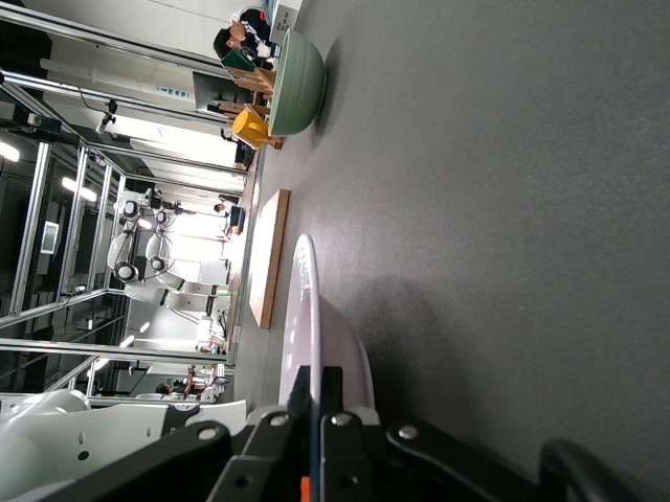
1. Does the point at (488, 217) lie beyond 23 cm of the camera? Yes or no?
no
2. The point at (399, 74) — depth? Tell me briefly.
The camera is 25.9 cm from the point at (399, 74).
3. Tell me how far it is between the point at (531, 374) and the point at (337, 408). Tell me briefly.
Roughly 5.9 cm.
